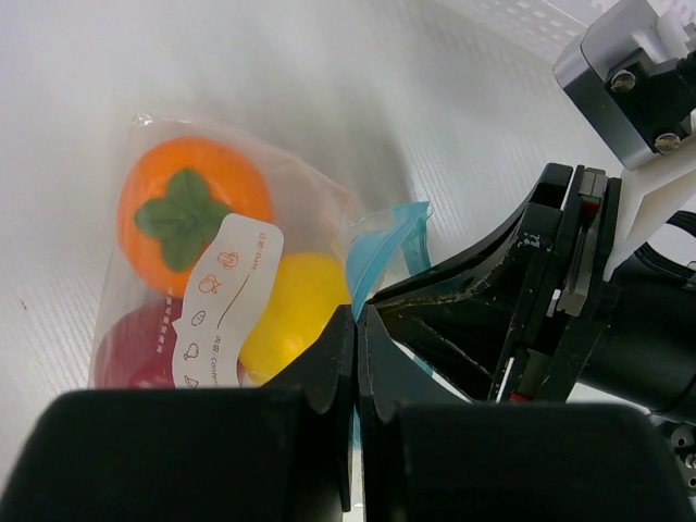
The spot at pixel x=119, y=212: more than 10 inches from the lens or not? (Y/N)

N.

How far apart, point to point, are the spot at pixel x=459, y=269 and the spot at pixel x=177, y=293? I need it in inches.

5.4 inches.

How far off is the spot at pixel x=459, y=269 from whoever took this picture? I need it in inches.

7.8 inches.

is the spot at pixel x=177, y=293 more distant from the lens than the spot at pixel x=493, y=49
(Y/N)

N.

